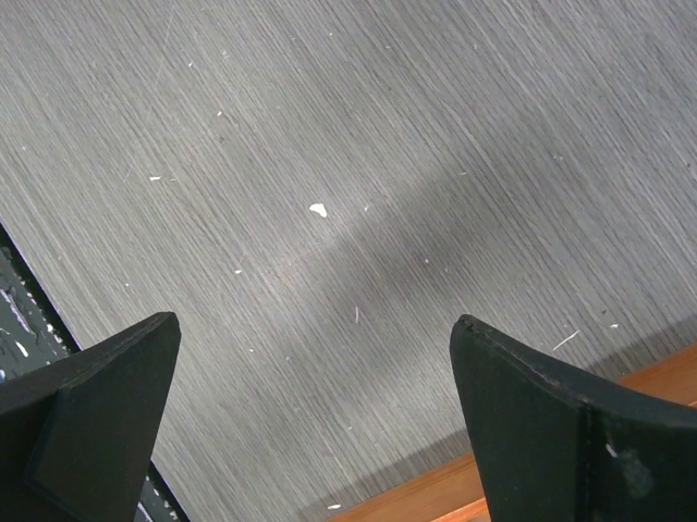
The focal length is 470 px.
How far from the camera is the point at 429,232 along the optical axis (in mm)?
265

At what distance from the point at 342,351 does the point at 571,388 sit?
0.201 meters

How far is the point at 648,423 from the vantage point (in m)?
0.063

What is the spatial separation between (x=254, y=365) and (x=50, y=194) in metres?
0.178

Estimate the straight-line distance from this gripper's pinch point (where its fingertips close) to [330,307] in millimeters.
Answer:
130

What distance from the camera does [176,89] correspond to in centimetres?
27.9

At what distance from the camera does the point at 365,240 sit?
0.271 meters

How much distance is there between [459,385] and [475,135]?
15.8cm

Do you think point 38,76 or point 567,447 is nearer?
point 567,447

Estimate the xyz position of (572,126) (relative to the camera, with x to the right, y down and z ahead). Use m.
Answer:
(0.115, -0.069, 0.249)

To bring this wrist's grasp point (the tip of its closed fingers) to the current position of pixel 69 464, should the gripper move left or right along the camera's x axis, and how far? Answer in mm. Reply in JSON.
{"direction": "left", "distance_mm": 39}

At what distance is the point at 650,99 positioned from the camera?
242 millimetres

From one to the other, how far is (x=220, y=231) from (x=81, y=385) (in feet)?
0.668

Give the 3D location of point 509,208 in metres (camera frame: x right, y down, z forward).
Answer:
(0.085, -0.028, 0.257)

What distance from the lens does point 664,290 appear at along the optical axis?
0.821 ft

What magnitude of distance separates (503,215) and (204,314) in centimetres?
18.6

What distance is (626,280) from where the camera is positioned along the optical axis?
9.93 inches

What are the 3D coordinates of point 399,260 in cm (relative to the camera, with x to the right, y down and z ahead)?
(2.8, 0.0, 26.9)

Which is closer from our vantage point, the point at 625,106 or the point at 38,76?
the point at 625,106

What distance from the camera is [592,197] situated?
0.822 feet

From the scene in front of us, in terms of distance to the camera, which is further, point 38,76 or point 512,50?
point 38,76

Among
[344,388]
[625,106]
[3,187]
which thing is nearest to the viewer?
[625,106]

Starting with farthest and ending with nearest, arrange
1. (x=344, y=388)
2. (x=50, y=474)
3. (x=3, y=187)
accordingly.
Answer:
(x=3, y=187) > (x=344, y=388) > (x=50, y=474)

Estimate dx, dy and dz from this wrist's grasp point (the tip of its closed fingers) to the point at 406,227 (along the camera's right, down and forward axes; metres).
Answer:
(0.044, -0.038, 0.118)

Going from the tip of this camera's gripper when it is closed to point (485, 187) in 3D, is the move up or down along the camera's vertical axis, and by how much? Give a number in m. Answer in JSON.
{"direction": "up", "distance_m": 0.059}

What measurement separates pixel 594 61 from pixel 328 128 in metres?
0.139

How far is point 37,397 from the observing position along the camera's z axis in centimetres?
7.6
